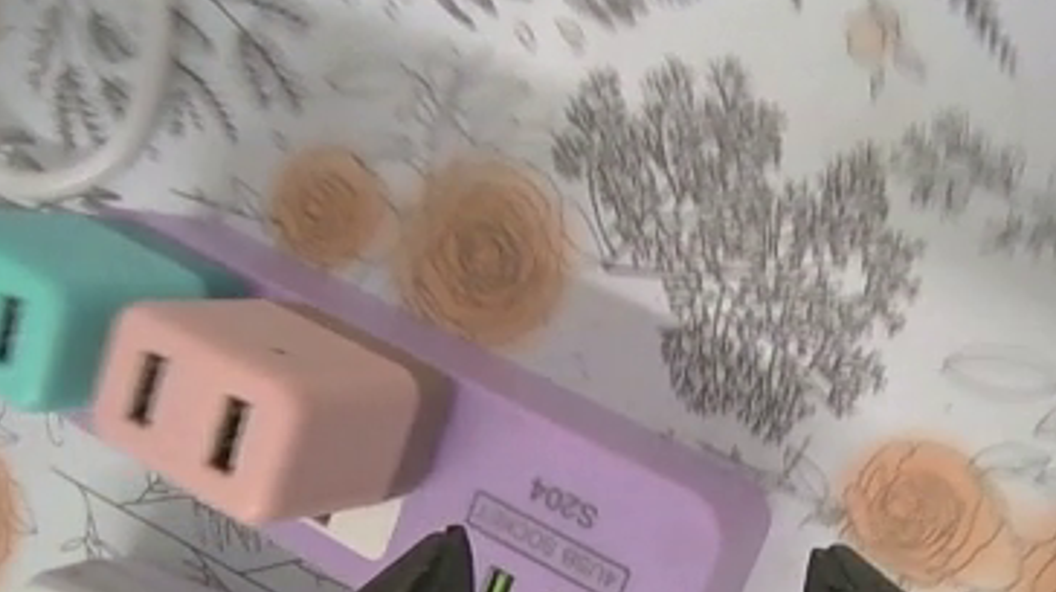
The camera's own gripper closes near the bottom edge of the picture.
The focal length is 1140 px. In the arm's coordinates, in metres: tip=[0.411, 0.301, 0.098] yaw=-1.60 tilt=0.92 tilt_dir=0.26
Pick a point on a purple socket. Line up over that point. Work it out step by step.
Purple socket: pixel (660, 488)
Where the gripper would land: (770, 523)
Gap right in the picture: about -0.015 m
Gap up in the picture: about 0.008 m
Picture right, in the arm's axes = (cos(yaw), sin(yaw)) = (cos(-1.60), sin(-1.60)) = (-0.029, -1.000)
Picture up, in the arm's axes = (-sin(yaw), cos(yaw)) = (1.000, -0.029)
Move = gap right * picture right + gap up * picture up = -0.015 * (-0.029, -1.000) + 0.008 * (1.000, -0.029) = (0.008, 0.015) m
Goal = tip + move = (0.411, 0.301) + (0.008, 0.015) = (0.419, 0.316) m
Length of the move = sqrt(0.008^2 + 0.015^2) = 0.017 m
Lined up before the move (within 0.02 m)? 0.017 < 0.02, so yes
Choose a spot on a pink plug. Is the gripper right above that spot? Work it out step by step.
Pink plug: pixel (253, 407)
Where the gripper would land: (770, 523)
Gap right in the picture: about -0.066 m
Gap up in the picture: about 0.021 m
Picture right, in the arm's axes = (cos(yaw), sin(yaw)) = (cos(-1.60), sin(-1.60)) = (-0.029, -1.000)
Picture up, in the arm's axes = (-sin(yaw), cos(yaw)) = (1.000, -0.029)
Move = gap right * picture right + gap up * picture up = -0.066 * (-0.029, -1.000) + 0.021 * (1.000, -0.029) = (0.023, 0.065) m
Goal = tip + move = (0.411, 0.301) + (0.023, 0.065) = (0.434, 0.366) m
Length of the move = sqrt(0.023^2 + 0.065^2) = 0.069 m
Lined up (within 0.02 m)? 0.069 >= 0.02, so no
